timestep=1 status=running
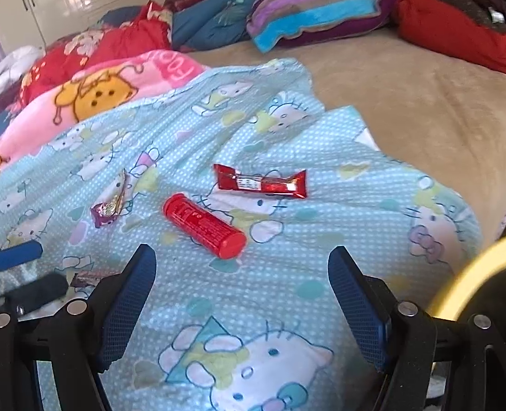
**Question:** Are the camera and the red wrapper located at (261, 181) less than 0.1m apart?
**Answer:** no

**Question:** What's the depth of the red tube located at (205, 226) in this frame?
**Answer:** 0.258m

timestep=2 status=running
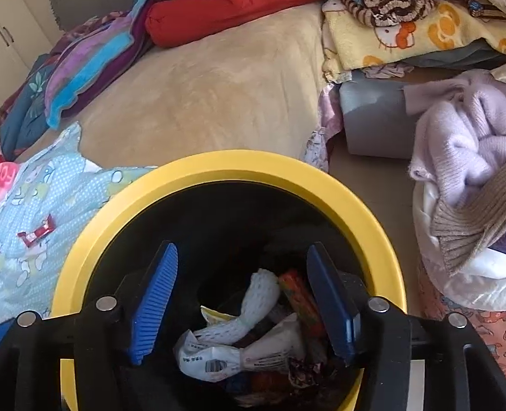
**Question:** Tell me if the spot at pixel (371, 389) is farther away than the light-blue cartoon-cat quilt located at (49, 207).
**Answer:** no

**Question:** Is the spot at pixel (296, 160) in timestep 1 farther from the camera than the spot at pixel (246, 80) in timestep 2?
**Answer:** no

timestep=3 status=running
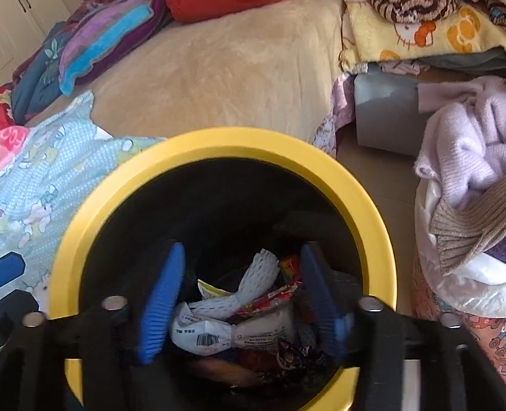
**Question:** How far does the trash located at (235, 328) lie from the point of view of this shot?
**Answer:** 0.337m

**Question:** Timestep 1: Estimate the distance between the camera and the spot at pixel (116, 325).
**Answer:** 0.078m

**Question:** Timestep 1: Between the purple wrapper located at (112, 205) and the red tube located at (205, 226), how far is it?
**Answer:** 0.141m

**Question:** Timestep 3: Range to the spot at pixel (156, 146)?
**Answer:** 0.260m

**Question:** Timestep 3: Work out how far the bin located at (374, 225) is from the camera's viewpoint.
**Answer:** 0.181m

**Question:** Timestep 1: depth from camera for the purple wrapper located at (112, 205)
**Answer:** 0.317m

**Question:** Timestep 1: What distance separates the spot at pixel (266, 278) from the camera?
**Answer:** 0.241m

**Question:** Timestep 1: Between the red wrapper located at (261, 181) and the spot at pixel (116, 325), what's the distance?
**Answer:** 0.233m

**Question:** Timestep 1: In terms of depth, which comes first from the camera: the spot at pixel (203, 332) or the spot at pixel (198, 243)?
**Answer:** the spot at pixel (203, 332)

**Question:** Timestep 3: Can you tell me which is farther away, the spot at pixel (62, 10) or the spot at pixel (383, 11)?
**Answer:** the spot at pixel (62, 10)

